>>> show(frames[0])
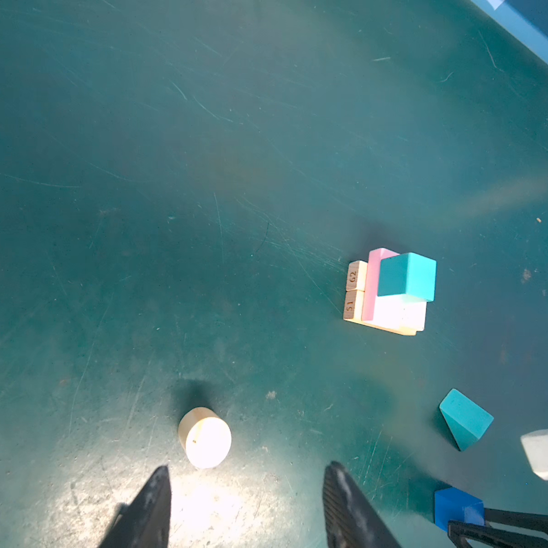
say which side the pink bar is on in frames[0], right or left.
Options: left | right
right

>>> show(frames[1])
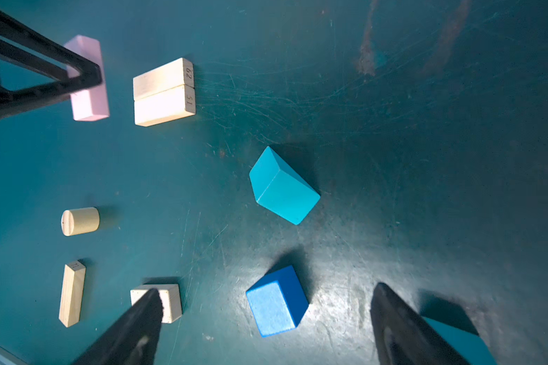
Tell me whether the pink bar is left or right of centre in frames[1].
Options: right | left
left

